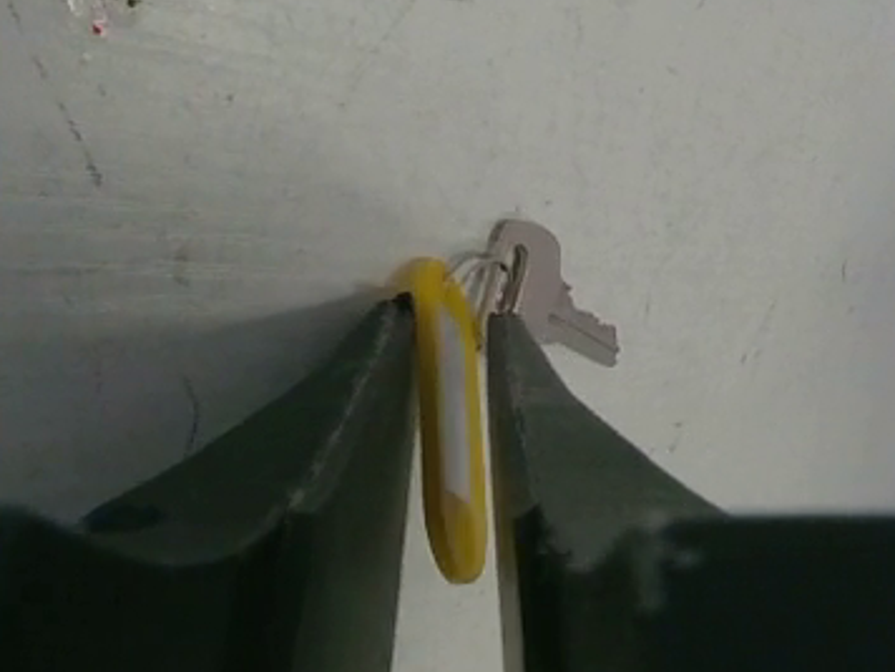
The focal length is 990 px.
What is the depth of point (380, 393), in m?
0.110
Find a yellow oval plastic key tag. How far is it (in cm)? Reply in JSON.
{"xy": [448, 351], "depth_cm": 14.9}
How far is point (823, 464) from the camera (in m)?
0.319
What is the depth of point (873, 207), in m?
0.310
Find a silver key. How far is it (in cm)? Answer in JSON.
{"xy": [539, 295], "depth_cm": 18.0}
